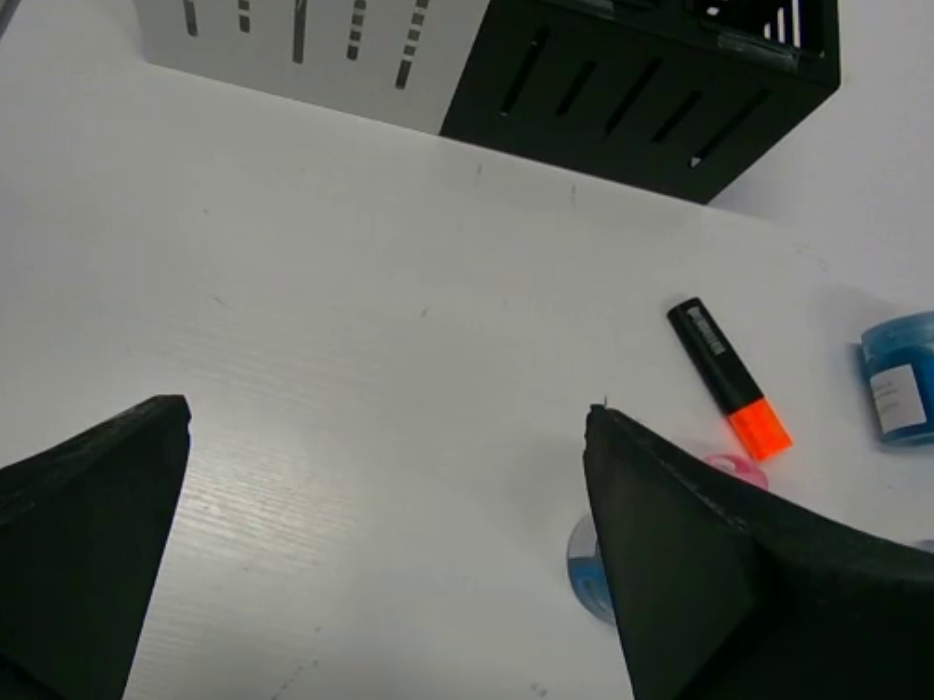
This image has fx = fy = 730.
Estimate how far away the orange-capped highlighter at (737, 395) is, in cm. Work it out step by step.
Physical size ~ 10.5 cm
Edge pixels: (680, 304), (775, 455)
Size in the image = sqrt((775 - 680)**2 + (455 - 304)**2) = 178 px
Distance = focal length * physical size / size in the image = 730 * 10.5 / 178 = 43.1 cm
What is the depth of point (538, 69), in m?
0.399
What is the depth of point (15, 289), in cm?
39.3
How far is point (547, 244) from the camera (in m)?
0.461
